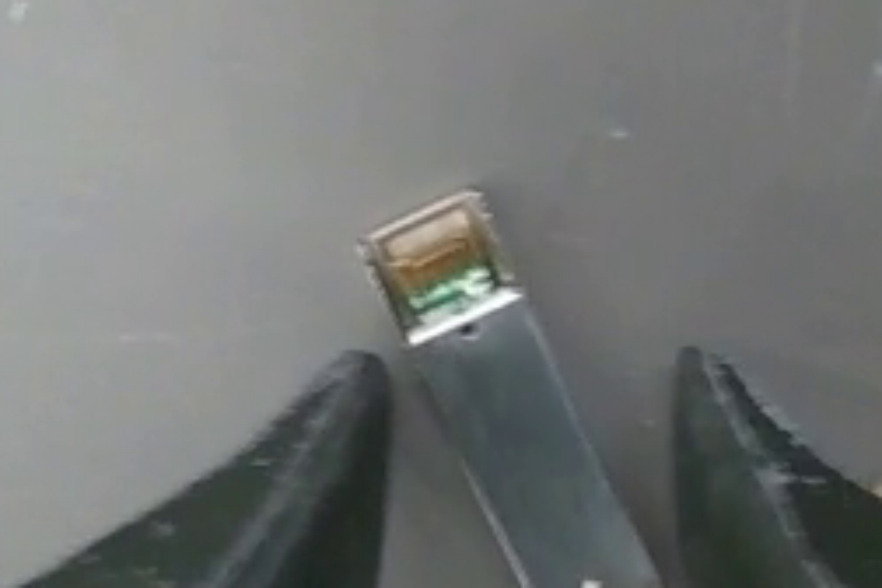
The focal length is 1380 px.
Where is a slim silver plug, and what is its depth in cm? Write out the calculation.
Location: (512, 484)
Endpoints: (465, 472), (579, 419)
Apparent size = √((579 − 465)² + (472 − 419)²) = 126 px
Physical size ≈ 1.4 cm
Distance from the camera = focal length × physical size / apparent size = 1380 × 1.4 / 126 = 15.3 cm
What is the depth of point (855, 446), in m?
0.16
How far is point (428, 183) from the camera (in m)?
0.15
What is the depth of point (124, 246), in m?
0.15
